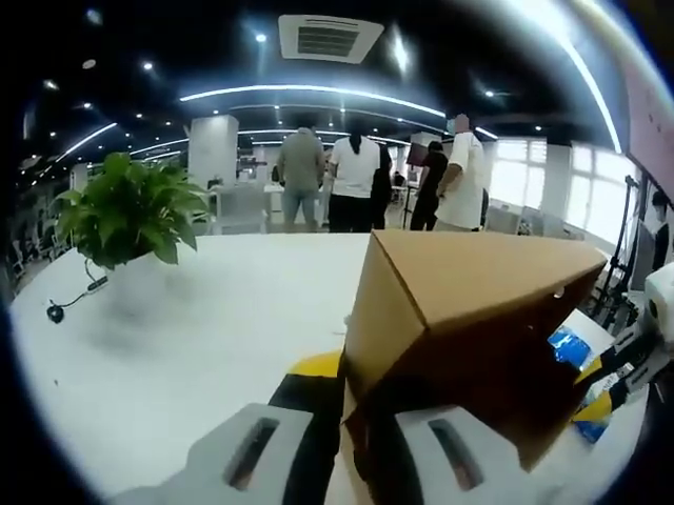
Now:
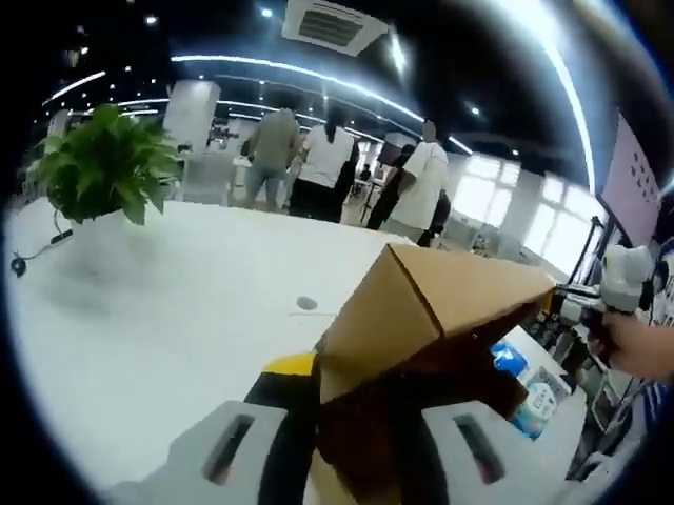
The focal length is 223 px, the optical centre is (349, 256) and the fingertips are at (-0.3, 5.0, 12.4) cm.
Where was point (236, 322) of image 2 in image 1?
[276, 345]
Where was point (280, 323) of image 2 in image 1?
[320, 336]
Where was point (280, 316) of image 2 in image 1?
[321, 331]
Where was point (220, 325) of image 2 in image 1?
[260, 350]
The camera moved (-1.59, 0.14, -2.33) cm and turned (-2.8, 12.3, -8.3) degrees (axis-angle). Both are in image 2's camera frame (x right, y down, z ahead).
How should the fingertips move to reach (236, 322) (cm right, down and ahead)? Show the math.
Same point in image 1: (276, 345)
Lens distortion: too large to triangulate
Estimated depth: about 30.8 cm
Right of the camera: about -17.9 cm
Down from the camera: about 10.4 cm
From the fingertips = (right, down, depth) - fingertips = (-17.9, 10.4, 30.8) - (-0.3, 5.0, 12.4) = (-17.6, 5.4, 18.4) cm
Between the fingers? no
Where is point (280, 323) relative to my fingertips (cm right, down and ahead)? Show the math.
Same point in image 1: (320, 336)
Lens distortion: too large to triangulate
Estimated depth: about 34.4 cm
Right of the camera: about -11.4 cm
Down from the camera: about 11.1 cm
From the fingertips = (right, down, depth) - fingertips = (-11.4, 11.1, 34.4) - (-0.3, 5.0, 12.4) = (-11.1, 6.1, 22.0) cm
Between the fingers? no
